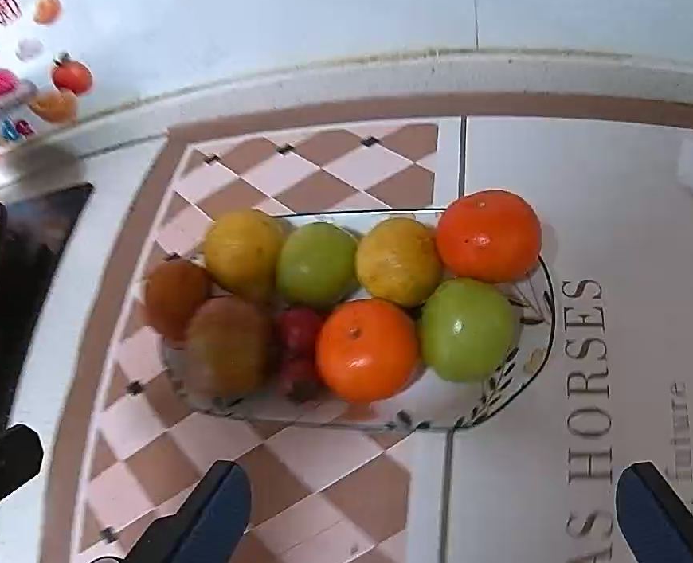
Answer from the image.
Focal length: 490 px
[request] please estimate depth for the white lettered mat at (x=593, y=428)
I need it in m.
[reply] 0.265 m.
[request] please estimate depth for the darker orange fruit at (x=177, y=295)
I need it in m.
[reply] 0.318 m.
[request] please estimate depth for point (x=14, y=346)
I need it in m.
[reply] 0.438 m.
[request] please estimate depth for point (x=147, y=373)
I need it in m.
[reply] 0.374 m.
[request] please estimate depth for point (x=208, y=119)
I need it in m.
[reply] 0.518 m.
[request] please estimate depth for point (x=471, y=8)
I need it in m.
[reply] 0.373 m.
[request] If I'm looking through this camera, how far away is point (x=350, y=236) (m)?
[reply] 0.330 m.
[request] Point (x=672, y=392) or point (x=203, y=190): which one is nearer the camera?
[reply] Point (x=672, y=392).
